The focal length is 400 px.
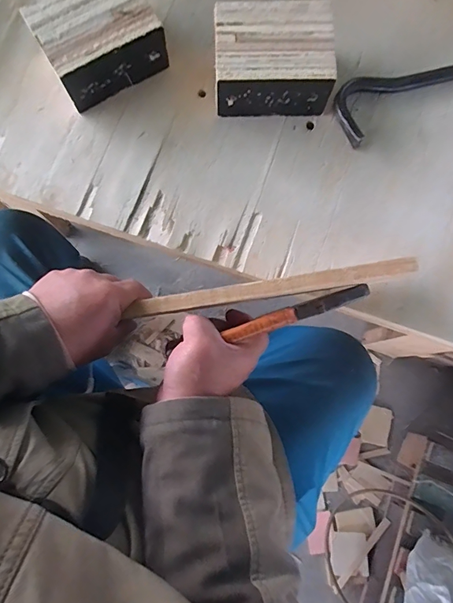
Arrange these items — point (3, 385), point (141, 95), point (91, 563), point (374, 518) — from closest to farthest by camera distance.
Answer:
point (91, 563), point (3, 385), point (141, 95), point (374, 518)

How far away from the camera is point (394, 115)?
0.468m

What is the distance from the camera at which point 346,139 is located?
456mm

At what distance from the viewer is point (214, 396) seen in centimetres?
34.9

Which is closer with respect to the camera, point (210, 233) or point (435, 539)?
point (210, 233)

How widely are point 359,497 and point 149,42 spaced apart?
3.351ft

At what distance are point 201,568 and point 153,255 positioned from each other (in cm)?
92.8

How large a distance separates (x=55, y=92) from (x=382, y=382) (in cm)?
96.5

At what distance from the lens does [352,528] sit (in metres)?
0.967

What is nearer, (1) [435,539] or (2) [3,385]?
(2) [3,385]

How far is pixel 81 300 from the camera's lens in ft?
1.164

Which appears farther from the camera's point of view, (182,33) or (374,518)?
(374,518)

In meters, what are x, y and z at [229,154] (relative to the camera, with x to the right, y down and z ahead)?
(0.003, -0.167, 0.460)

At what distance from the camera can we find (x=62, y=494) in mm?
288

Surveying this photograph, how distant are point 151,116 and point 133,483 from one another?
1.294ft

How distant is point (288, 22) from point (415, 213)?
241 mm

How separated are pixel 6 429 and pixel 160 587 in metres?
0.192

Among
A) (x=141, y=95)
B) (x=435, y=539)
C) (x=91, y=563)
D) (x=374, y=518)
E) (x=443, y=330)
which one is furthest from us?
(x=374, y=518)

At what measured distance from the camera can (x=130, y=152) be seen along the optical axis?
45.8 cm

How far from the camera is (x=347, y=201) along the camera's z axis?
1.468 feet

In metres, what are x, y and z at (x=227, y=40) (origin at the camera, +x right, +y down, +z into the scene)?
(0.000, -0.269, 0.418)

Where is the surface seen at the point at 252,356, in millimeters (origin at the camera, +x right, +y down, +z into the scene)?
(25, 54, 394)

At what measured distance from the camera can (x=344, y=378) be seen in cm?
53.2
